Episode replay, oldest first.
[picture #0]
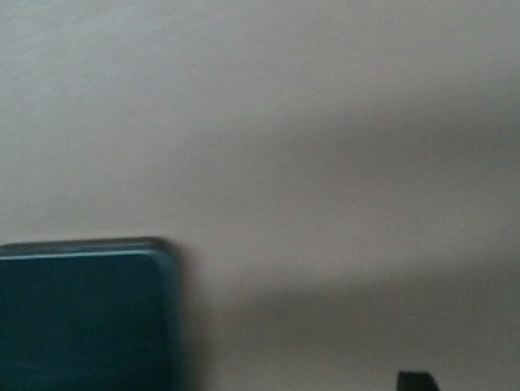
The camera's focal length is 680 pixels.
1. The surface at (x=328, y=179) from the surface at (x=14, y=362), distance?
Approx. 0.127 meters
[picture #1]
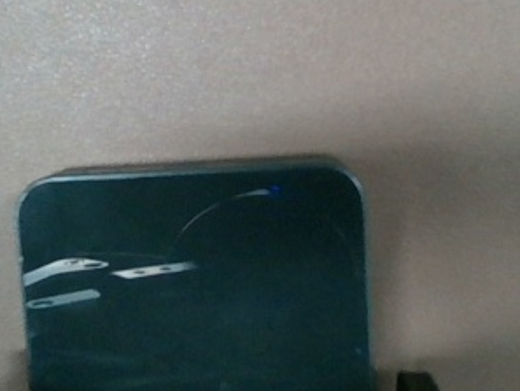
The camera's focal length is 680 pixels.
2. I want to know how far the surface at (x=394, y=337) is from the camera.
Approx. 0.157 meters
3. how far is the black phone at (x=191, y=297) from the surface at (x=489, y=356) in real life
Approx. 0.069 meters
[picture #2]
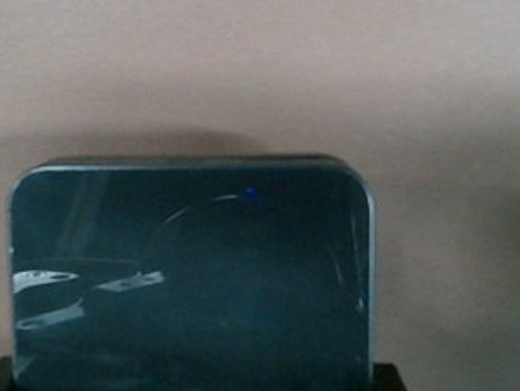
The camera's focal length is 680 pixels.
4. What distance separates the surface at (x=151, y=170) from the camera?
Approx. 0.137 meters
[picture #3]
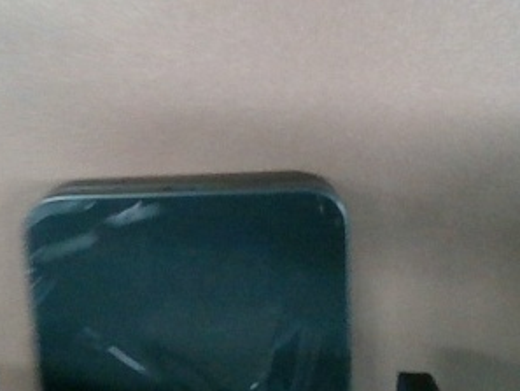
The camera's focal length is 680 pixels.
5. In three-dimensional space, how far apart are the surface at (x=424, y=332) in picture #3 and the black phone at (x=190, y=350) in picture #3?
Approx. 0.060 meters
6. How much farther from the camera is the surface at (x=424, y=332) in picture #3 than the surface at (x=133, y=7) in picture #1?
0.025 meters
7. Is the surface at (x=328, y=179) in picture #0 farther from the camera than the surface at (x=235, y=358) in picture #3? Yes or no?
Yes
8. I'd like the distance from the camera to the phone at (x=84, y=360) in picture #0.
Approx. 0.238 meters
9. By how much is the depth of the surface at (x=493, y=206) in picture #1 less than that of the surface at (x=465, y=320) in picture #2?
0.036 meters
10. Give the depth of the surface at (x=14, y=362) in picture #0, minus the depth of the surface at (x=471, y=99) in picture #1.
0.090 meters
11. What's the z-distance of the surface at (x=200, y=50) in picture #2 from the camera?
Approx. 0.163 meters
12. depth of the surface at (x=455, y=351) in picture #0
Approx. 0.246 meters
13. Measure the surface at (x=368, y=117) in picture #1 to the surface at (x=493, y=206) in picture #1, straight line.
Approx. 0.034 meters
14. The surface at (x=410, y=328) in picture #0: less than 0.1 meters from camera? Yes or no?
No
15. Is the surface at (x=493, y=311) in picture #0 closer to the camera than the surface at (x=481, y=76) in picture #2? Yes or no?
No
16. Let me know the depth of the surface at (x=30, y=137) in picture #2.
Approx. 0.166 meters
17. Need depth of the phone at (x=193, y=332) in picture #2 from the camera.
Approx. 0.141 meters
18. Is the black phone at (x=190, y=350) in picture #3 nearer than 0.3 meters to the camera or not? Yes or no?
Yes
